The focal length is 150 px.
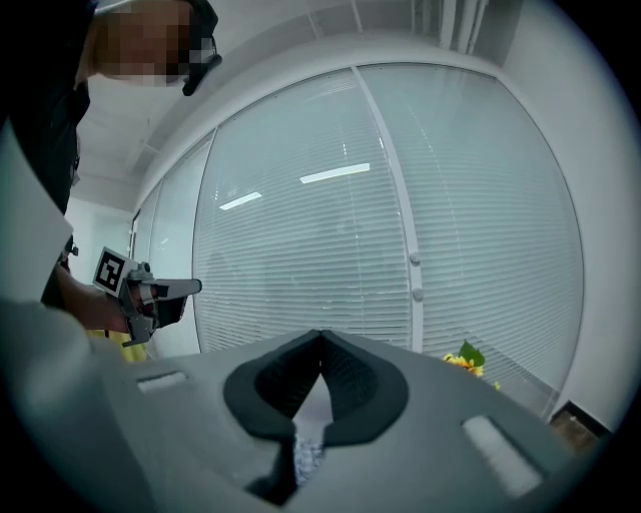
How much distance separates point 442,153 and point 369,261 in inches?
20.44

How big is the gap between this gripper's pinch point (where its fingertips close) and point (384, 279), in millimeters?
425

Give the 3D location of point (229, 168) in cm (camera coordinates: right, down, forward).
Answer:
(-54.5, -50.9, 74.1)

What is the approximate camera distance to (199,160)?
0.882 meters

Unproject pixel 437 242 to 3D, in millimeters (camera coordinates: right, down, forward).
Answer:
(374, -39, 422)

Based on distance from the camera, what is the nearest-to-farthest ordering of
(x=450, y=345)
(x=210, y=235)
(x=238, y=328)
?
(x=450, y=345) < (x=238, y=328) < (x=210, y=235)

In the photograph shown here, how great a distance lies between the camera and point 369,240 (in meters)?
0.500

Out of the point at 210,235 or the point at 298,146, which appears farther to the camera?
the point at 210,235

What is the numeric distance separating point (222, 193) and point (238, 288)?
21.14 inches

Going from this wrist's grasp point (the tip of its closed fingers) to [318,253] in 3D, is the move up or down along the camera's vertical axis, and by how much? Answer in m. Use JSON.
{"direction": "up", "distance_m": 0.056}

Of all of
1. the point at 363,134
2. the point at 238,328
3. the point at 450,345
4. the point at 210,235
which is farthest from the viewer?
the point at 210,235

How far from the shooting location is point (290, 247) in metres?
0.579

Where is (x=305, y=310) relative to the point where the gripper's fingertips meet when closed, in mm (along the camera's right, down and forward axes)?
(-53, 152, 434)

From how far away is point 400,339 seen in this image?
0.437 metres

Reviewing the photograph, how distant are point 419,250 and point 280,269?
19.69 inches

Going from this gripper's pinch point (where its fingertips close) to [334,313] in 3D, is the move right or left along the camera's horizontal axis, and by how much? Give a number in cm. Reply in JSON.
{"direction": "right", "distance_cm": 4.9}

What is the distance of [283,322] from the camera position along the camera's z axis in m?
0.560

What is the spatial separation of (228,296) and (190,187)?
0.905 m

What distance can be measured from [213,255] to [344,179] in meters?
0.737

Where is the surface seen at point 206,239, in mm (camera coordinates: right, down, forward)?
(-650, -84, 730)

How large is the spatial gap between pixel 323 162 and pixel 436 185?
44.6cm

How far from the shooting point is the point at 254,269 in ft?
2.027

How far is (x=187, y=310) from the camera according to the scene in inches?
28.45

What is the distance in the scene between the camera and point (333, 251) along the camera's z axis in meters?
0.533

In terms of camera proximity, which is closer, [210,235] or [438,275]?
[438,275]

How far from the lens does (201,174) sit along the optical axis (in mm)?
827
